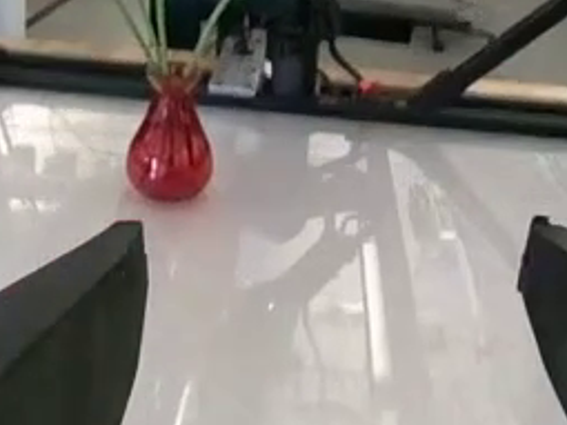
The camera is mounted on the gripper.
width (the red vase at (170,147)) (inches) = 2.2
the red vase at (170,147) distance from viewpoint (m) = 0.550
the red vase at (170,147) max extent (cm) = 9.6
